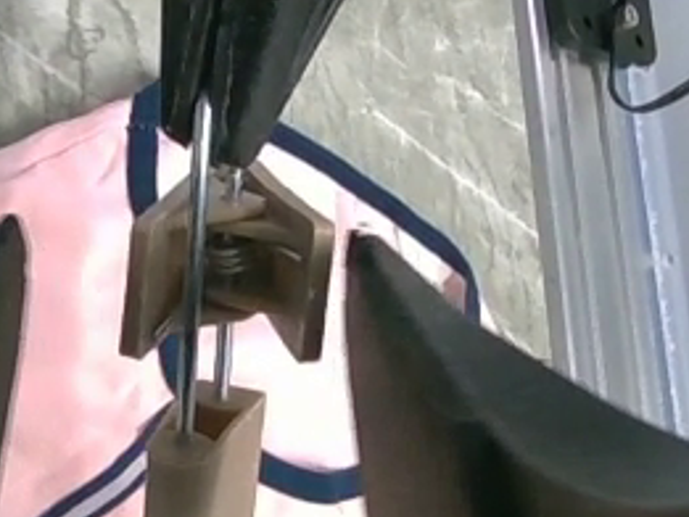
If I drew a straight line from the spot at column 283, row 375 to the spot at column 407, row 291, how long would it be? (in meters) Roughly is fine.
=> 0.19 meters
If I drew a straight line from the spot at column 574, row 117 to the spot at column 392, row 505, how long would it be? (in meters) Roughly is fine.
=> 0.34 meters
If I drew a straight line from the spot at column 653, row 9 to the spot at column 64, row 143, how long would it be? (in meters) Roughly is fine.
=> 0.35 meters
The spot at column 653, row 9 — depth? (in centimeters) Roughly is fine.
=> 50 centimeters
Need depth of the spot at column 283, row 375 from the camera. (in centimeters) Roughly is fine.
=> 30 centimeters
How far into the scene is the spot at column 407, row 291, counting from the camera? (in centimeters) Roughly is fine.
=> 12 centimeters
